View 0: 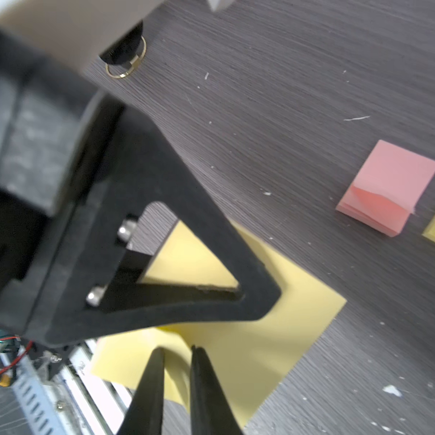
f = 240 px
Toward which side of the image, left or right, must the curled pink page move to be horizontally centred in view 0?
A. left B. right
A. left
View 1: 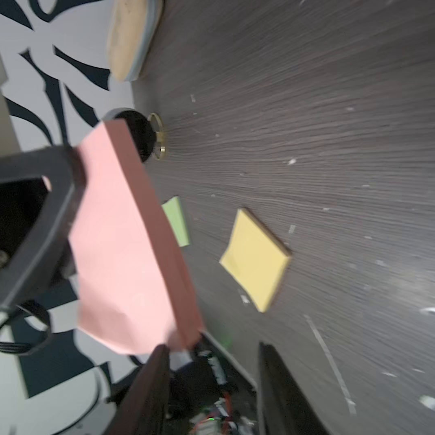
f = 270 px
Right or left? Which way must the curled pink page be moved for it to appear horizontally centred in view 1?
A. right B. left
A. right
